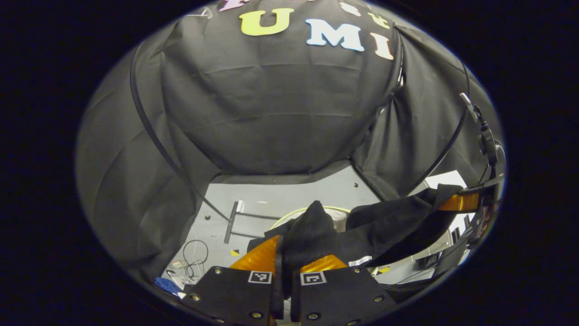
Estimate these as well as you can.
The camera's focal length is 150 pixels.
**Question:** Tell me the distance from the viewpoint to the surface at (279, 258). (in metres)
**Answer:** About 0.082 m

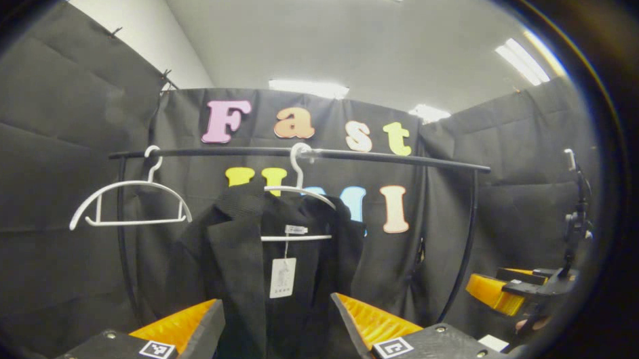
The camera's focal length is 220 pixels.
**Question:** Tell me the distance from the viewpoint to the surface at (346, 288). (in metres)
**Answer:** About 0.386 m

